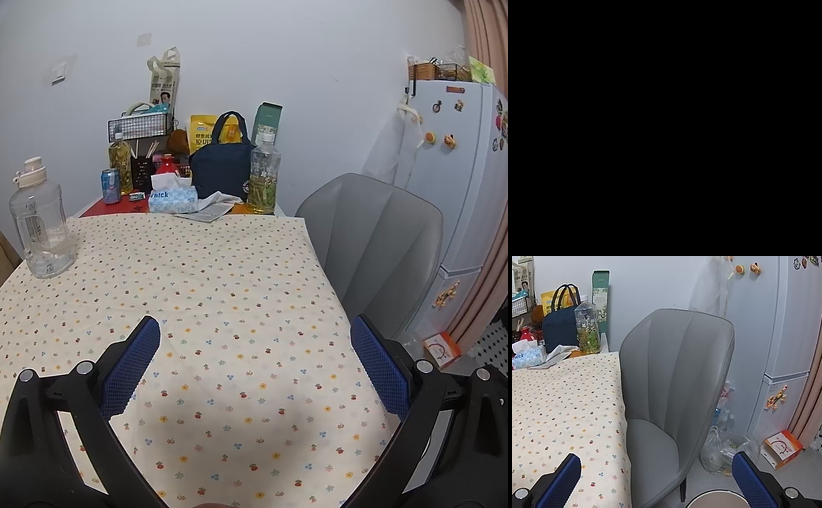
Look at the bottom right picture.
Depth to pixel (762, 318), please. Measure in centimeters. 85.8 cm.
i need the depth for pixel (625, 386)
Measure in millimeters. 784 mm.
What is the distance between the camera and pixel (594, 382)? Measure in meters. 0.501 m.
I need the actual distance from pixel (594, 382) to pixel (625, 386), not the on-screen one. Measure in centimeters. 28.5 cm.
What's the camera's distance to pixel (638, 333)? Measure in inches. 29.3 in.
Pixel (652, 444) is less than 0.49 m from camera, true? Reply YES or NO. NO.
